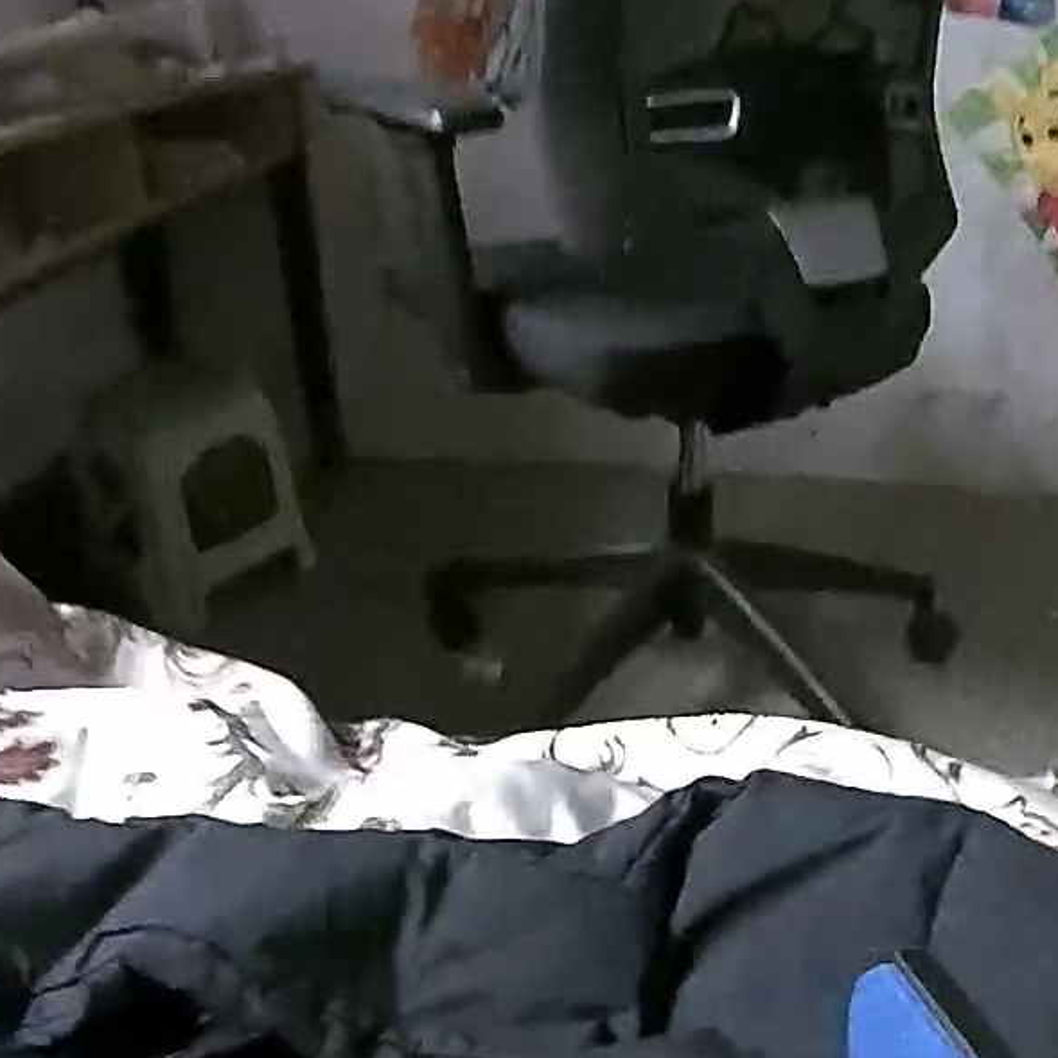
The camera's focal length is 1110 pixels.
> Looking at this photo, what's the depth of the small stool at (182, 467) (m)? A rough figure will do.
1.49 m
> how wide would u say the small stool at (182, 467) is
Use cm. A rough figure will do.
31 cm
